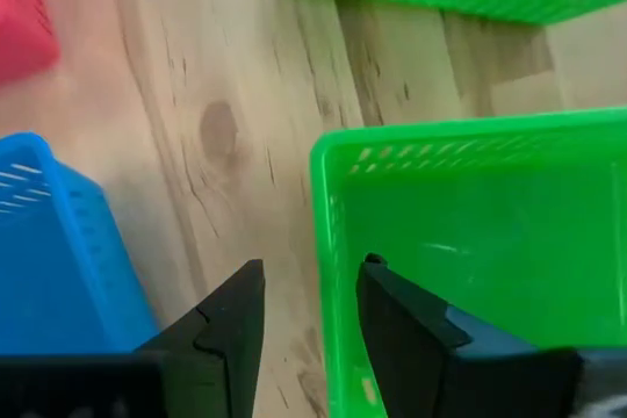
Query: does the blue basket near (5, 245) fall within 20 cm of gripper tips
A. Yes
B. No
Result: A
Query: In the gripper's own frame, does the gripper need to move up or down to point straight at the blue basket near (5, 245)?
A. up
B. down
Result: B
